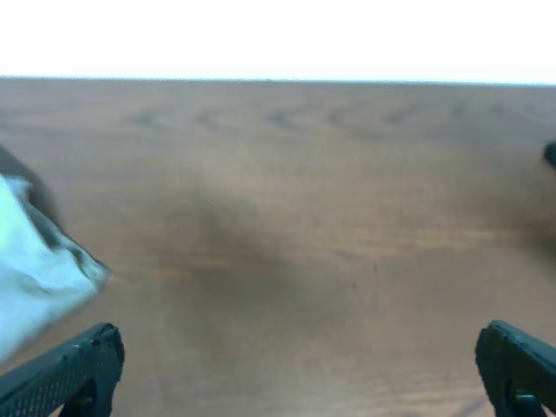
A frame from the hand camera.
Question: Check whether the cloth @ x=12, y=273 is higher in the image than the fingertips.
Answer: yes

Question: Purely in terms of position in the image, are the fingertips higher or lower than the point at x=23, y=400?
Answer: higher

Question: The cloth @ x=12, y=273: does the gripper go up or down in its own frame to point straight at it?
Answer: down

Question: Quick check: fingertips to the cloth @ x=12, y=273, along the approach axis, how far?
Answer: 0.218m

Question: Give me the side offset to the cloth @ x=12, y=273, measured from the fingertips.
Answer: 0.274m to the left

